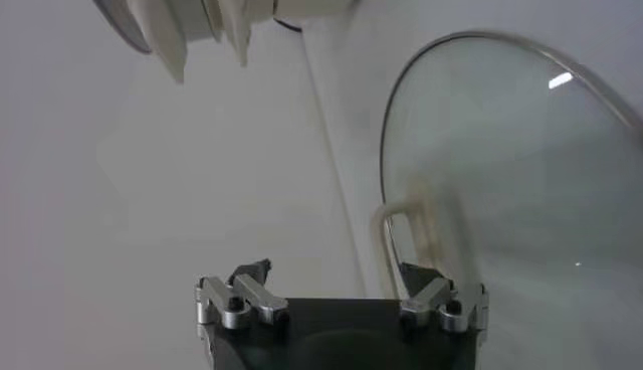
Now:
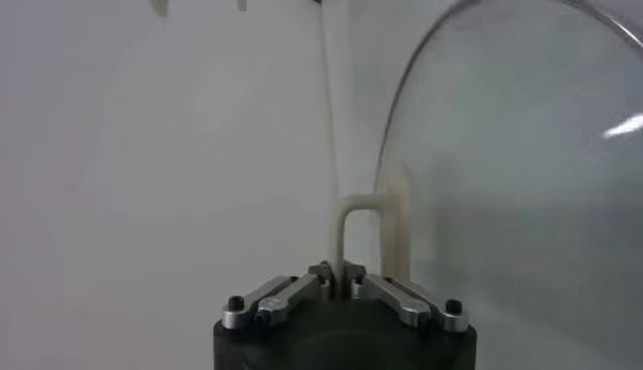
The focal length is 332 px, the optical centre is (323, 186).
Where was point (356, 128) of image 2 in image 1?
[354, 143]
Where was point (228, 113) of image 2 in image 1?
[232, 146]
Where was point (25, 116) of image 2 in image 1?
[48, 180]
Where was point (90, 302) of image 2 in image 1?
[132, 344]
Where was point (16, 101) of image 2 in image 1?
[38, 168]
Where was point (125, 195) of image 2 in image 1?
[149, 238]
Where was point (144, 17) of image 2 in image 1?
[141, 72]
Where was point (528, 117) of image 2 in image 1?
[502, 124]
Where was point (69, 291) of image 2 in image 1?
[111, 336]
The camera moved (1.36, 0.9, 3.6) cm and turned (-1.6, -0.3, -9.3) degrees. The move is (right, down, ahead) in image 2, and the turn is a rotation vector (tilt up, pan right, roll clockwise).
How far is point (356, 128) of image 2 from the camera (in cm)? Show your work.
Match in image 1: (354, 143)
Lens distortion: small
With the camera's turn undone = (354, 143) rotated by (1.6, 0.3, 9.3) degrees = (363, 139)
Shift in y = 139 − 128 = 11 px
Pixels from centre = 139 − 186 = -47 px
Depth = (focal length × move down − pixels from centre × move ahead) ÷ shift = (332 × 0.9 − (-47) × 3.6) ÷ 11 = (298.8 − (-169.2)) ÷ 11 = 468 ÷ 11 = 42.5 cm
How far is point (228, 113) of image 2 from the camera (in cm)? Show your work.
Match in image 1: (232, 146)
Lens distortion: small
With the camera's turn undone = (232, 146) rotated by (1.6, 0.3, 9.3) degrees = (242, 123)
Shift in x = 242 − 228 = 14 px
Pixels from centre = 242 − 323 = -81 px
Depth = (focal length × move right − pixels from centre × move ahead) ÷ shift = (332 × 1.36 − (-81) × 3.6) ÷ 14 = (451.52 − (-291.6)) ÷ 14 = 743.12 ÷ 14 = 53.1 cm
